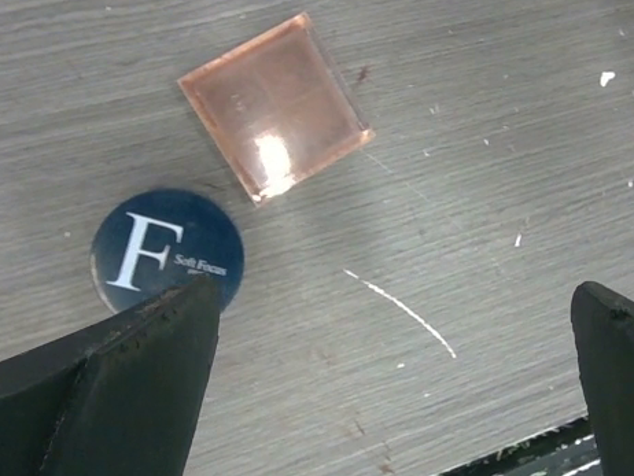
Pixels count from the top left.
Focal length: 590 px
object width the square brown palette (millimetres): 65
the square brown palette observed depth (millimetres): 275
